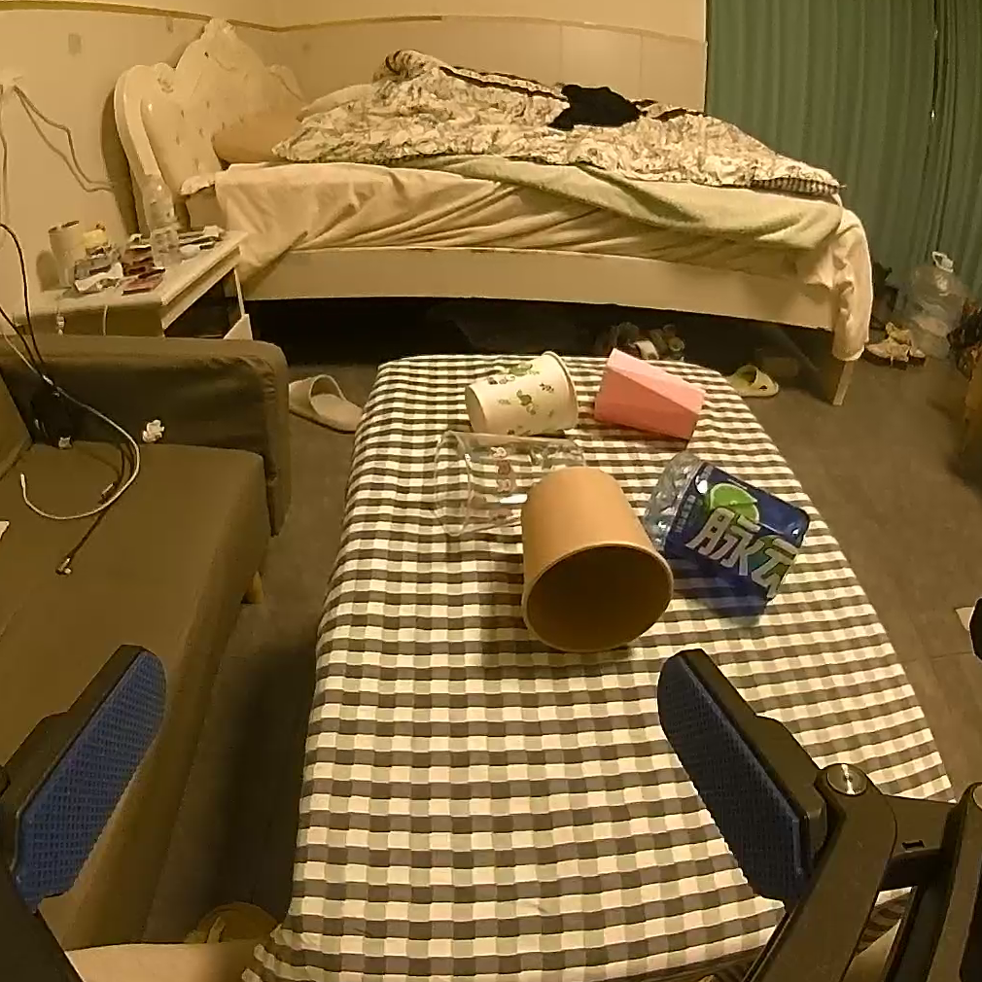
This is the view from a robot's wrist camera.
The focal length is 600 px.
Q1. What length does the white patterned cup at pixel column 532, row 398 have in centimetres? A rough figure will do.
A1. about 9 cm

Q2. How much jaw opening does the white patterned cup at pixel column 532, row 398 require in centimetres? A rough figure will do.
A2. about 6 cm

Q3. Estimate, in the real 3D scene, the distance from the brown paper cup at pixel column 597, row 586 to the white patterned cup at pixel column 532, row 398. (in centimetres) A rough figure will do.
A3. about 18 cm

